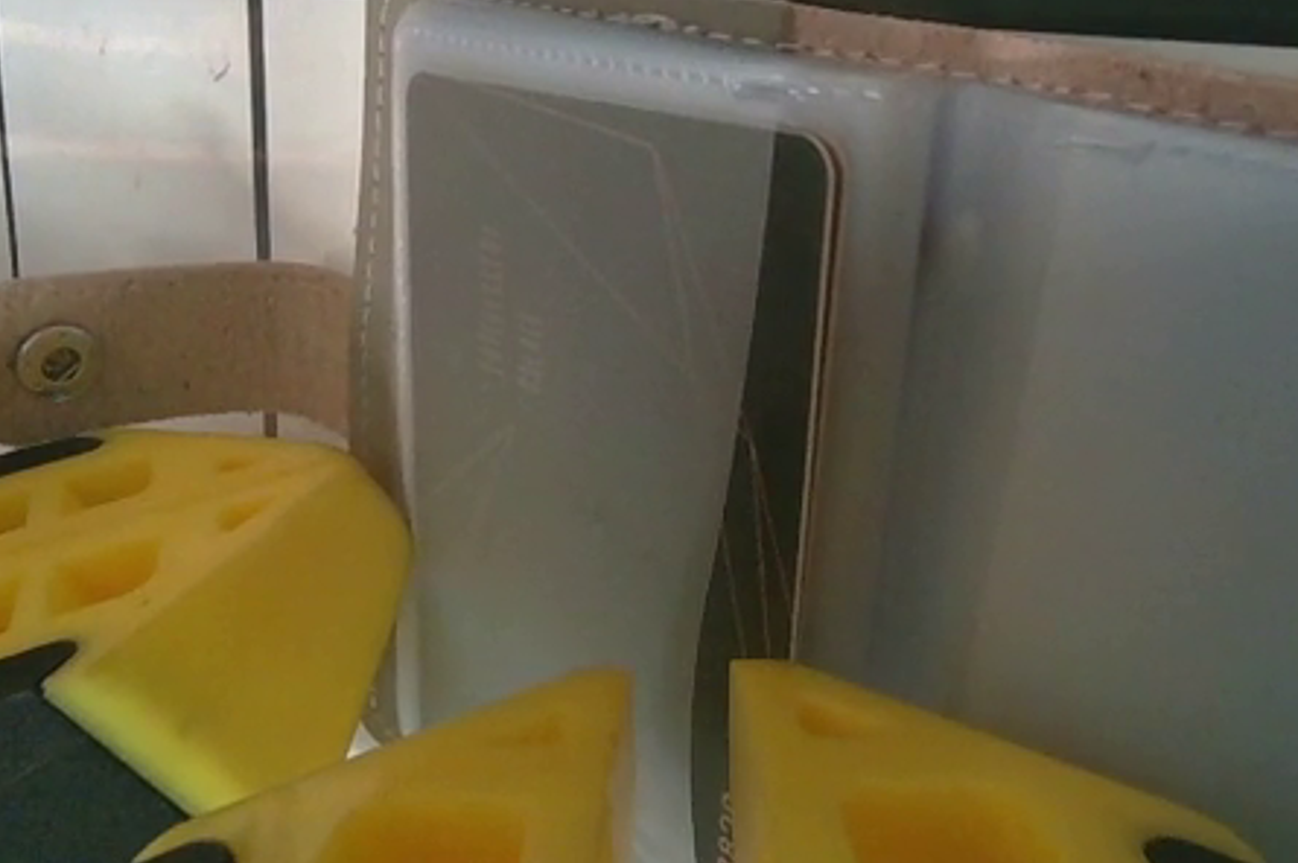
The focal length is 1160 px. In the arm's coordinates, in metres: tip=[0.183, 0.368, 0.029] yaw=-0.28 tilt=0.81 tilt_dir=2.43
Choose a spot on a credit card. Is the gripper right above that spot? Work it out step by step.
Credit card: at (573, 403)
Where the gripper would land: (734, 694)
Offset right in the picture ≈ -0.019 m
Offset up in the picture ≈ 0.022 m
Picture right, in the arm's axes = (cos(yaw), sin(yaw)) = (cos(-0.28), sin(-0.28)) = (0.961, -0.276)
Picture up, in the arm's axes = (-sin(yaw), cos(yaw)) = (0.276, 0.961)
Move = offset right · picture right + offset up · picture up = -0.019 · (0.961, -0.276) + 0.022 · (0.276, 0.961) = (-0.012, 0.026) m
Goal = tip + move = (0.183, 0.368) + (-0.012, 0.026) = (0.171, 0.394) m
Length of the move = √((-0.012)² + 0.026²) = 0.029 m
Lined up (within 0.02 m)? 0.029 ≥ 0.02, so no
